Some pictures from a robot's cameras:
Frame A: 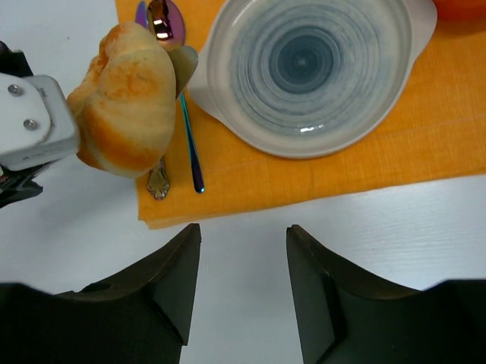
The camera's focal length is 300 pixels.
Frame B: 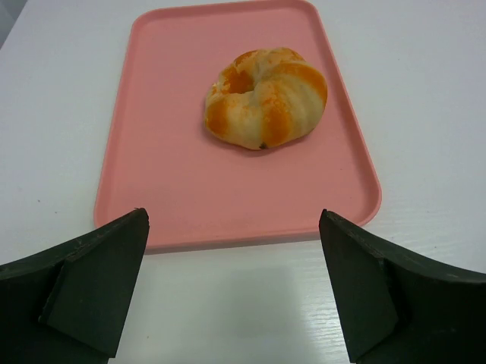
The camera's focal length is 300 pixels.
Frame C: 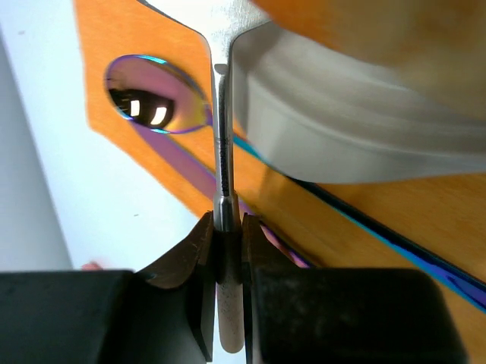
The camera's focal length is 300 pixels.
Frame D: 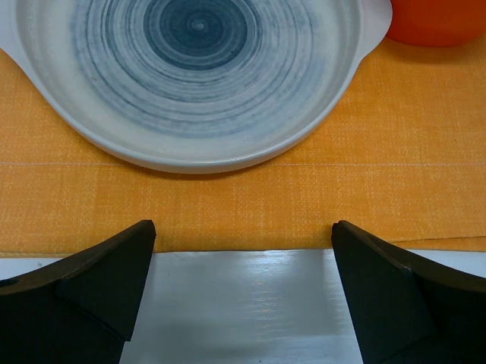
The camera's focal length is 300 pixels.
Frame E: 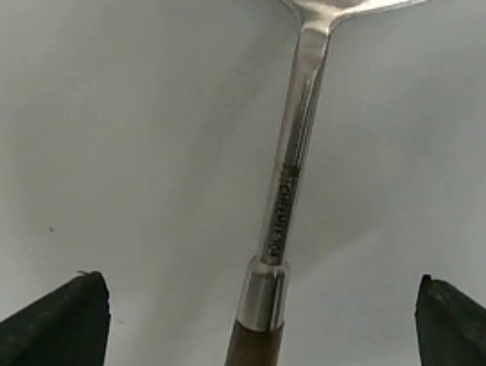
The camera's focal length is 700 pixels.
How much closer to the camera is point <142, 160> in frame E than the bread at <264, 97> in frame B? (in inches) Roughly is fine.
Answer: 3 in
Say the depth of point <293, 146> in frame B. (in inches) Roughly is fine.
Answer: approximately 10 in
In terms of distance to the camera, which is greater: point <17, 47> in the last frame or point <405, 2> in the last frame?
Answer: point <17, 47> in the last frame
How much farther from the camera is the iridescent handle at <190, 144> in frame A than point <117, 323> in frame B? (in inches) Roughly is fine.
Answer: 7 in
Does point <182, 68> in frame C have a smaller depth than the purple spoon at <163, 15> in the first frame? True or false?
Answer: true
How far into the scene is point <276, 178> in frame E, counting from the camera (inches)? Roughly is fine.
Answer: approximately 6 in
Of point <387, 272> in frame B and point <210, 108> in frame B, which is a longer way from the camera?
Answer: point <210, 108> in frame B
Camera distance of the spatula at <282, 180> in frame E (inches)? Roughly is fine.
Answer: approximately 6 in
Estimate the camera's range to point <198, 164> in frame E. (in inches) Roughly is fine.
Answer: approximately 7 in
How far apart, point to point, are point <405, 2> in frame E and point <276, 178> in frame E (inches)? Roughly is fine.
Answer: approximately 2 in
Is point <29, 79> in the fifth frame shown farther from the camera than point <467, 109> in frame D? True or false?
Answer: false
